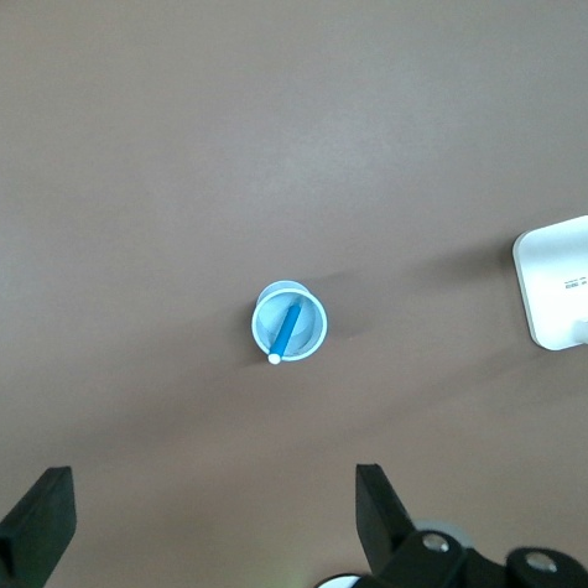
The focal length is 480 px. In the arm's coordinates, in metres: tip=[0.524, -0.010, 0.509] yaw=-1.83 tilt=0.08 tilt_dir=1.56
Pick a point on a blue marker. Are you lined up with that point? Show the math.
Blue marker: at (281, 343)
Going straight down, the gripper lands at: (260, 300)
Gap right in the picture ≈ 0.025 m
Gap up in the picture ≈ -0.053 m
Picture right, in the arm's axes = (cos(yaw), sin(yaw)) = (cos(-1.83), sin(-1.83)) = (-0.256, -0.967)
Picture up, in the arm's axes = (-sin(yaw), cos(yaw)) = (0.967, -0.256)
Move = gap right × picture right + gap up × picture up = 0.025 × (-0.256, -0.967) + (-0.053) × (0.967, -0.256) = (-0.058, -0.011) m
New position = tip + move = (0.524, -0.010) + (-0.058, -0.011) = (0.466, -0.021) m
Distance to move = √((-0.058)² + (-0.011)²) = 0.059 m
Lined up (within 0.02 m)? 0.059 ≥ 0.02, so no
